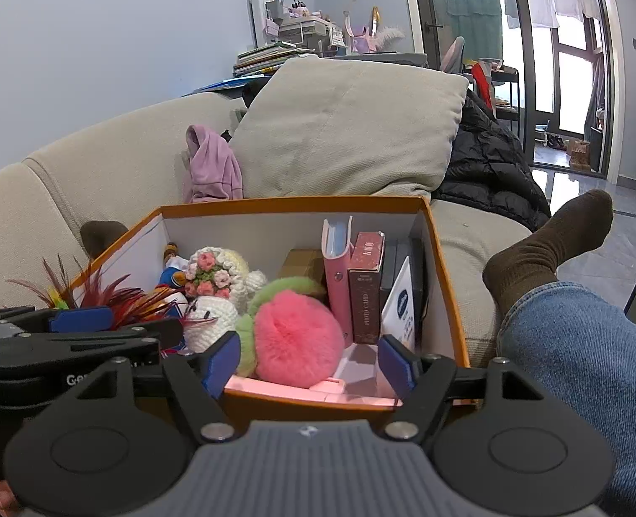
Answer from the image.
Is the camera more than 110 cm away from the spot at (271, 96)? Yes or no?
no
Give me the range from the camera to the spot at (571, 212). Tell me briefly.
About 30.6 cm.
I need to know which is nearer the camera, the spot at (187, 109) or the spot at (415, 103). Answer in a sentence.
The spot at (415, 103) sits closer.
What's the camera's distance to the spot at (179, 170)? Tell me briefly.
Roughly 57.0 cm.
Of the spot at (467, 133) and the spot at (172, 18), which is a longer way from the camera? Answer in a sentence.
My answer is the spot at (172, 18).
